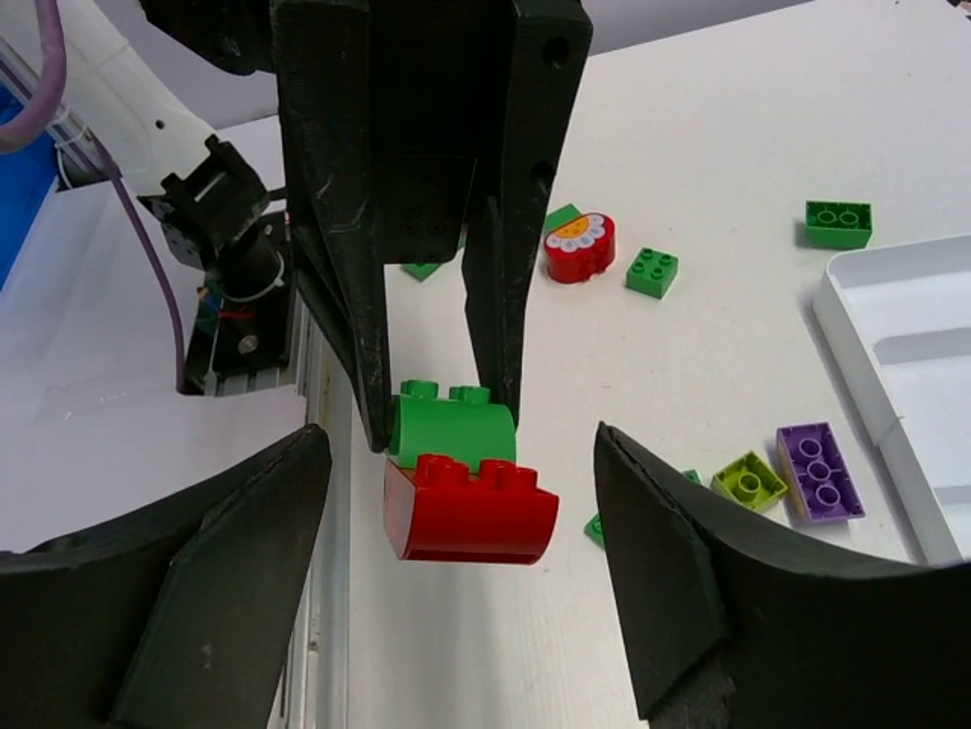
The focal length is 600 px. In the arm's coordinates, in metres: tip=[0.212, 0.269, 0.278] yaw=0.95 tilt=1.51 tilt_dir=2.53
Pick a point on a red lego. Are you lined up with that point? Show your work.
Red lego: pixel (446, 515)
Spot straight below the gripper: (466, 453)
Gap right in the image ~ -0.001 m
Gap up in the image ~ -0.025 m
Image right, in the arm's axes = (cos(yaw), sin(yaw)) = (cos(0.95), sin(0.95)) = (0.582, 0.813)
Image up, in the arm's axes = (-sin(yaw), cos(yaw)) = (-0.813, 0.582)
Move = gap right * image right + gap up * image up = -0.001 * (0.582, 0.813) + (-0.025) * (-0.813, 0.582) = (0.020, -0.015) m
New position = tip + move = (0.212, 0.269) + (0.020, -0.015) = (0.232, 0.254) m
Length of the move = sqrt(0.020**2 + (-0.015)**2) = 0.025 m
Lined up (within 0.02 m)? 0.025 >= 0.02, so no
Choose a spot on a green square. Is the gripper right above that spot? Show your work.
Green square: pixel (747, 479)
Spot straight below the gripper: (466, 453)
Gap right in the image ~ 0.135 m
Gap up in the image ~ 0.093 m (measured in the arm's xy plane; from this camera angle, the point appears below the landing spot)
Image right, in the arm's axes = (cos(yaw), sin(yaw)) = (cos(0.95), sin(0.95)) = (0.582, 0.813)
Image up, in the arm's axes = (-sin(yaw), cos(yaw)) = (-0.813, 0.582)
Move = gap right * image right + gap up * image up = 0.135 * (0.582, 0.813) + 0.093 * (-0.813, 0.582) = (0.003, 0.164) m
New position = tip + move = (0.212, 0.269) + (0.003, 0.164) = (0.215, 0.433) m
Length of the move = sqrt(0.003**2 + 0.164**2) = 0.164 m
Lined up (within 0.02 m)? 0.164 >= 0.02, so no
